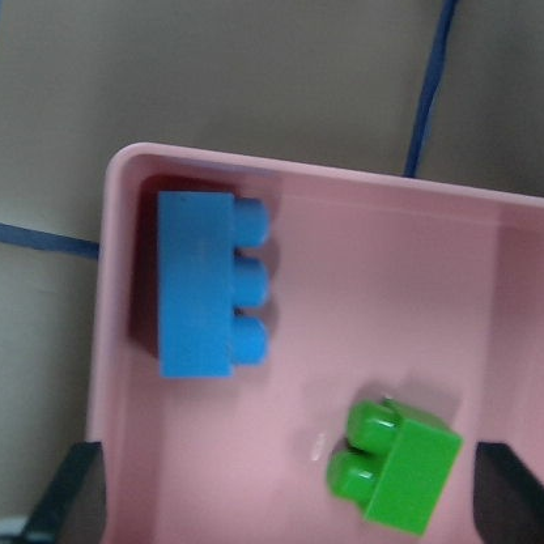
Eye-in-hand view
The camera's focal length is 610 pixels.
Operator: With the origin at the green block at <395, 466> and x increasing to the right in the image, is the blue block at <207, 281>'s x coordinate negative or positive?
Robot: Negative
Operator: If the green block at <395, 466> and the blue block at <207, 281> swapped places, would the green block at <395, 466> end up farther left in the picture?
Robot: Yes
